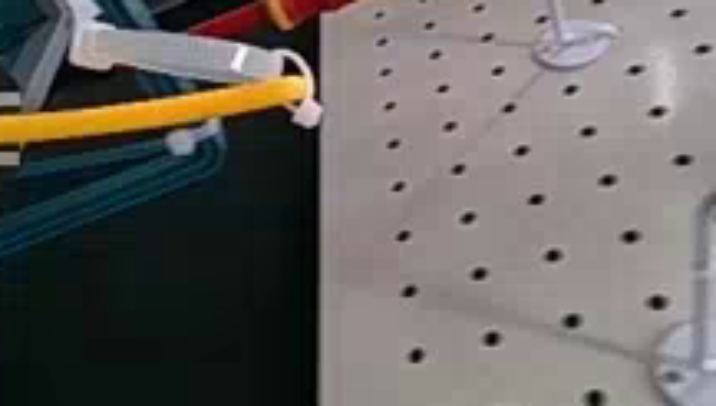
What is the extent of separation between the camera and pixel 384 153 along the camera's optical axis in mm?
352

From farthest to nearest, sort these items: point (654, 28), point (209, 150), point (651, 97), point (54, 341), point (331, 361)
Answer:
point (54, 341) → point (654, 28) → point (651, 97) → point (331, 361) → point (209, 150)

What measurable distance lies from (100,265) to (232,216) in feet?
0.28

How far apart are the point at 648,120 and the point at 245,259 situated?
0.647 ft

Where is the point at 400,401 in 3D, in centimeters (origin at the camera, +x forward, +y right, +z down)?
(26.7, 1.5, 7.1)

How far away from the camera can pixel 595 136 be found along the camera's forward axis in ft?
1.02

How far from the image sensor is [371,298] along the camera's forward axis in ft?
0.98

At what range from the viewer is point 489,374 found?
0.26m

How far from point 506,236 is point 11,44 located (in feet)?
0.90

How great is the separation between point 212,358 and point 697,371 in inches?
7.78

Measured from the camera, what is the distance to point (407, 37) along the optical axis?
0.41m

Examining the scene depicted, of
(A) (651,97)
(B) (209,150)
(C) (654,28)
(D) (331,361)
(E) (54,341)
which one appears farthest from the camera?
(E) (54,341)

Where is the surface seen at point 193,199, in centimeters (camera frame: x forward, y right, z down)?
(40.8, -9.5, -0.2)

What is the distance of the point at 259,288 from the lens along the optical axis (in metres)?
0.35

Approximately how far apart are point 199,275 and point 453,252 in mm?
138

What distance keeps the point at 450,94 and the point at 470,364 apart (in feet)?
0.48

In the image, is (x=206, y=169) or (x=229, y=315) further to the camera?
(x=229, y=315)

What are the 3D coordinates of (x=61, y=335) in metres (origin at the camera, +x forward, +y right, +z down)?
(0.375, -0.157, 0.070)

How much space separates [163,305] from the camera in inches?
14.27

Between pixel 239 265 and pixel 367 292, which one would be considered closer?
pixel 367 292

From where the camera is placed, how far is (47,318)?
1.264 feet

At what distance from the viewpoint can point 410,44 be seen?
399 mm

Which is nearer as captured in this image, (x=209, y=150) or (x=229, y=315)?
(x=209, y=150)
